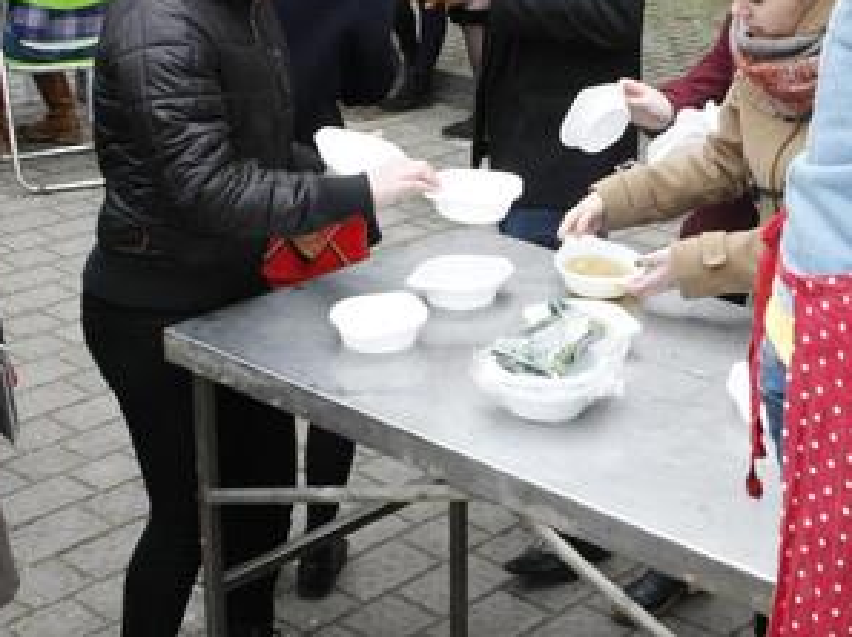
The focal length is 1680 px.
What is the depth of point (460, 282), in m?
3.152
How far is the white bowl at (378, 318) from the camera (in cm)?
295.7
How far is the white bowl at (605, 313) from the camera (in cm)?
302.0
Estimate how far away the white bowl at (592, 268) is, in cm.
328.5
